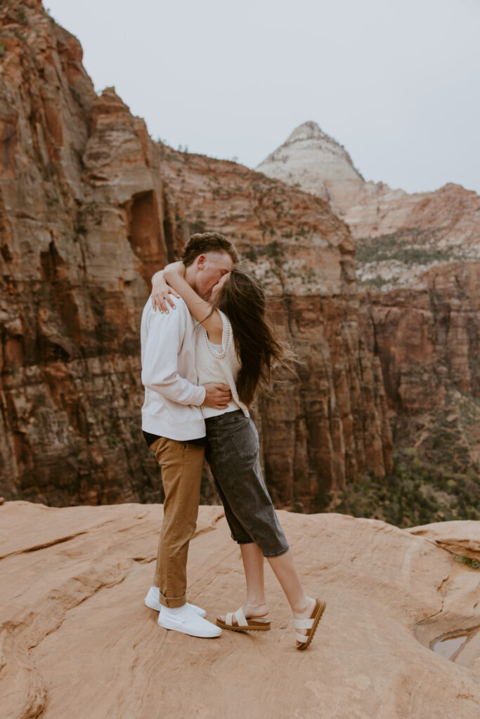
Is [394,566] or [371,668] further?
[394,566]

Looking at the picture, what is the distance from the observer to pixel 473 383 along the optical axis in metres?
49.0

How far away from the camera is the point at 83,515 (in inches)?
211

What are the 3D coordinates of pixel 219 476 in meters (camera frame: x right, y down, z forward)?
(-0.12, 0.69, 2.97)

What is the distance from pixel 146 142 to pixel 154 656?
63.9 feet

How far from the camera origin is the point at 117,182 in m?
17.7

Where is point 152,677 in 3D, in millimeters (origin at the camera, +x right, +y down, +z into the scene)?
(-434, 1570, 2498)

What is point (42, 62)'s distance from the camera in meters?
15.8

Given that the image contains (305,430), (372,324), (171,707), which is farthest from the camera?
(372,324)

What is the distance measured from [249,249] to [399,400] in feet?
76.9

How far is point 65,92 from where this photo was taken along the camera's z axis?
17.5m

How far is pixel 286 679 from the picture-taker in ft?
8.41

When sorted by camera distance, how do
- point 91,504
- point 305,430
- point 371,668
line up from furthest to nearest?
point 305,430 → point 91,504 → point 371,668

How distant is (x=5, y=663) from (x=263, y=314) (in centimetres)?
224

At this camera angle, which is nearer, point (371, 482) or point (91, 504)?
point (91, 504)

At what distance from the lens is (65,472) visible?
47.9 ft

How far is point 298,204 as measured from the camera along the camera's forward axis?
109 feet

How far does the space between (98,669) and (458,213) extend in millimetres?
73981

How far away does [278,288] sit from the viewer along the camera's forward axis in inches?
1125

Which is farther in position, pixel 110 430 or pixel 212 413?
pixel 110 430

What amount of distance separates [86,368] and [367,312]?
35.6m

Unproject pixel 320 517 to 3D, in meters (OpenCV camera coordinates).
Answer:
(0.88, 1.72, 5.51)

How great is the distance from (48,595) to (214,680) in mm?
1421
